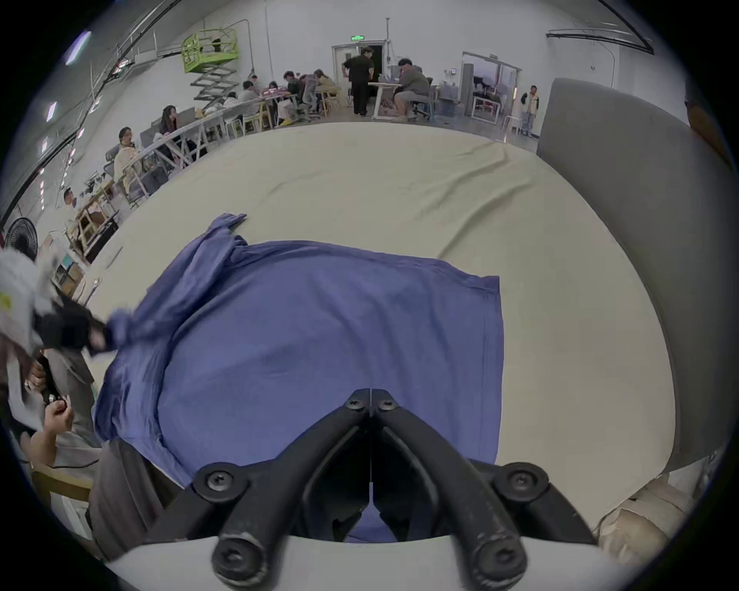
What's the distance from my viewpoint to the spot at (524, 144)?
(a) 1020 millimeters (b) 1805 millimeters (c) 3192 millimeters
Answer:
c
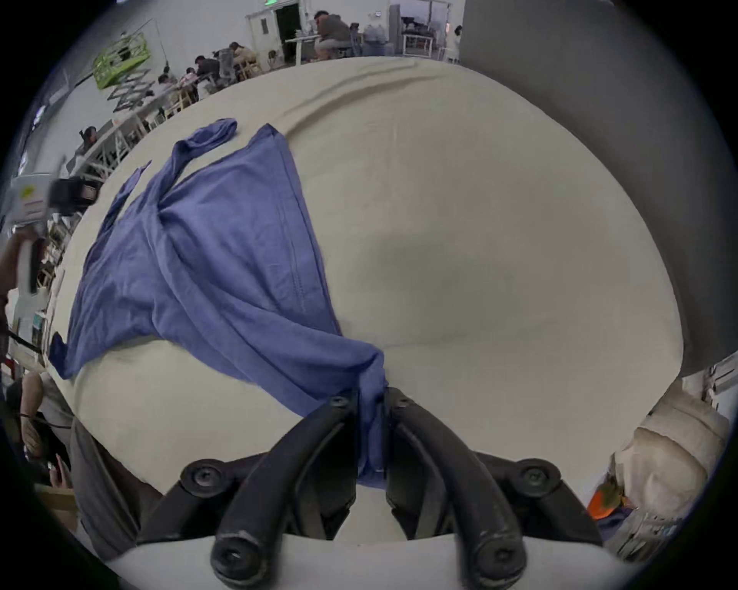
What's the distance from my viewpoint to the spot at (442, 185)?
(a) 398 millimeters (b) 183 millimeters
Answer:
b
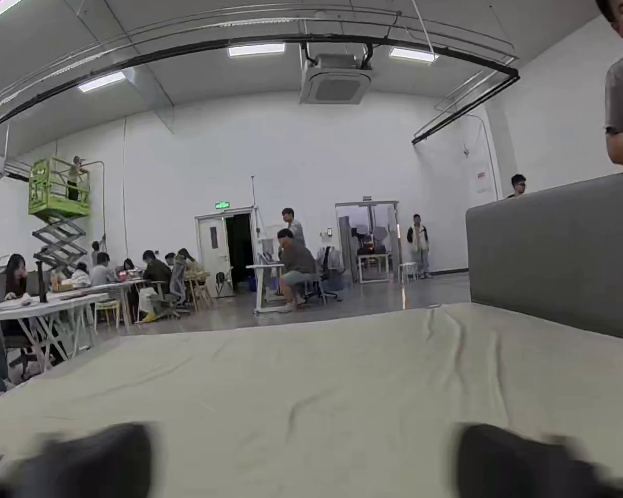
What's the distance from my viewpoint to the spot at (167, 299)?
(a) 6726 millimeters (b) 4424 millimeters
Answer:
b
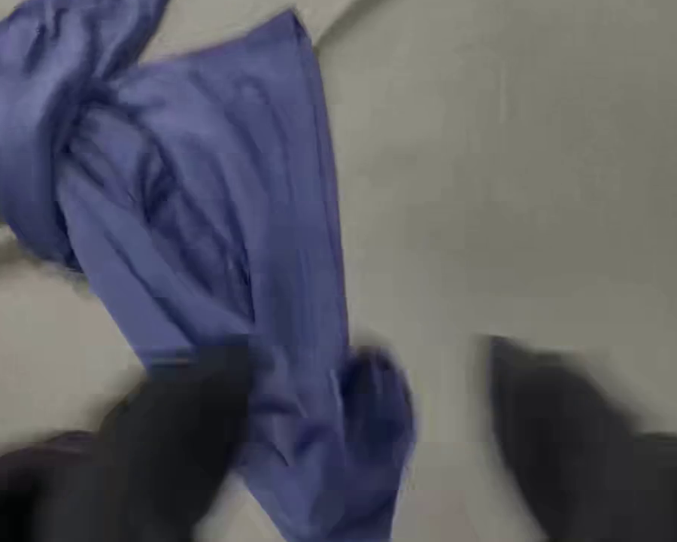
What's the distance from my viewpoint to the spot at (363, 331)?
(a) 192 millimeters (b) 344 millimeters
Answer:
a
